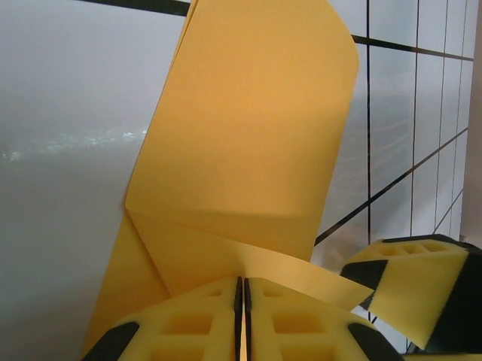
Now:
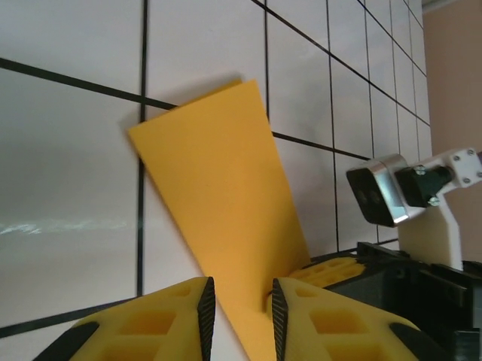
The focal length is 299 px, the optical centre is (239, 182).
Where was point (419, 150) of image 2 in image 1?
[465, 23]
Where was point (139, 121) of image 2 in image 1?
out of view
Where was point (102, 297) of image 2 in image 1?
out of view
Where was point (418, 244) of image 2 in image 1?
out of view
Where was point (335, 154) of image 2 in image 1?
[369, 47]
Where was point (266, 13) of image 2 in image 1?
out of view
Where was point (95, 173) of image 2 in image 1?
out of view
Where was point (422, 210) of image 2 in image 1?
out of view
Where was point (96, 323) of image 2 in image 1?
on the gripper
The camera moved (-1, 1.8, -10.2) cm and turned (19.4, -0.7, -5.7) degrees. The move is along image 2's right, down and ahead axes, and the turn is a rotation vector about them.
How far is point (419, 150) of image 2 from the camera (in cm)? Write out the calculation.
Match in image 1: (465, 23)
Lens distortion: small
With the camera's turn undone = (465, 23) rotated by (-19.4, 0.7, 5.7) degrees = (457, 156)
Shift in x = 457 - 419 = 38 px
Pixels from centre = 457 - 239 = 218 px
Depth = (focal length × move right - pixels from centre × move ahead) / shift = (299 × (-1) - 218 × (-10.2)) / 38 = (-299 - (-2223.6)) / 38 = 1924.6 / 38 = 50.6 cm
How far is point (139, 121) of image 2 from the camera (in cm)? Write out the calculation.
Match in image 1: out of view, so can't triangulate
Depth by eye ≈ 15.1 cm
